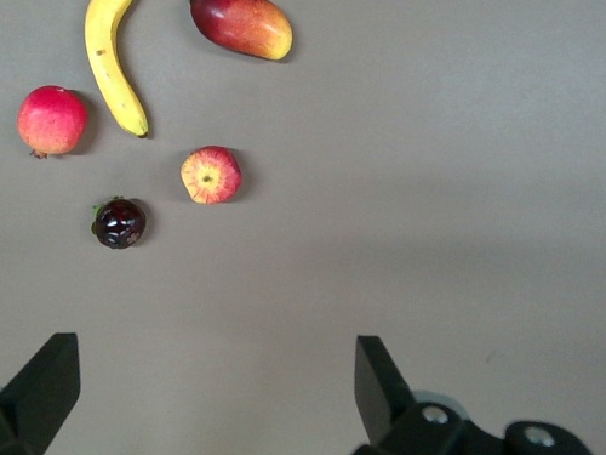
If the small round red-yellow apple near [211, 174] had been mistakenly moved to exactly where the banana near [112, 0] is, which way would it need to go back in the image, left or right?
Right.
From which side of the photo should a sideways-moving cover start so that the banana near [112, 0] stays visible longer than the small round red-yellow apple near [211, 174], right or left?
Right.
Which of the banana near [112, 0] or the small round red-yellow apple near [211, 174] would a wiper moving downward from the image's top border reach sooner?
The banana.
